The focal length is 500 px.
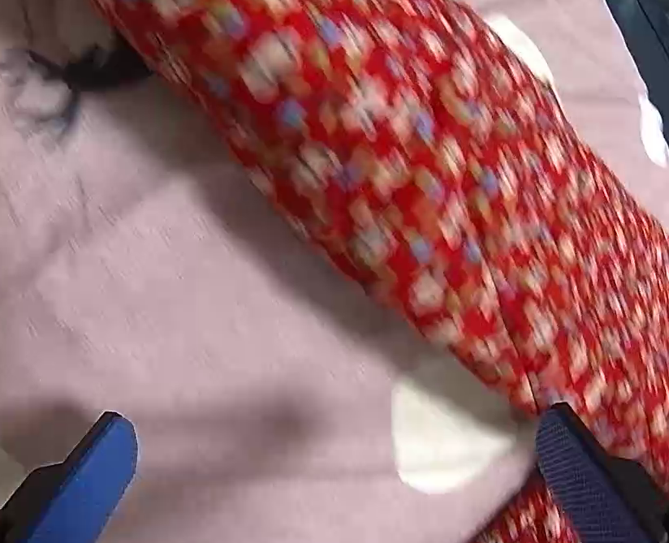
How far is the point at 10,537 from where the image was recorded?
0.060 metres

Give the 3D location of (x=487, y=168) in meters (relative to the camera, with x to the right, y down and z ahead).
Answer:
(0.051, -0.035, 0.162)

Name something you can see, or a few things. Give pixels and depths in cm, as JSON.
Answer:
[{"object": "dark frayed tuft", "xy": [55, 78], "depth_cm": 14.5}]

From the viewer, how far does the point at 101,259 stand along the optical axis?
152 mm

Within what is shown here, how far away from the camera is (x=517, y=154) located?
0.567 ft

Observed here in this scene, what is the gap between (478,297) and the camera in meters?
0.164

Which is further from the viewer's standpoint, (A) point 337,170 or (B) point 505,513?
(B) point 505,513

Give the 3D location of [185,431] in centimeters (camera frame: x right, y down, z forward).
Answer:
(-5.0, 5.4, 15.9)

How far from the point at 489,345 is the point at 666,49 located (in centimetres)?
104.0

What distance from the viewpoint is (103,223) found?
0.501ft

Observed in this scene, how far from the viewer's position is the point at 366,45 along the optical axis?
134mm

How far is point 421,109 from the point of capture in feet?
0.478

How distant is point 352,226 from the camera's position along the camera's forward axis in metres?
0.149

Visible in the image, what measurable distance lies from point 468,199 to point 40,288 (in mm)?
141

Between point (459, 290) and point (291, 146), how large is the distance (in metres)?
0.071

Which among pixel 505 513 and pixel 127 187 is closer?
pixel 127 187

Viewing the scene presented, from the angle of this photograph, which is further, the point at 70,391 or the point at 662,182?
the point at 662,182

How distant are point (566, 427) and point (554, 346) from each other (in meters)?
0.088
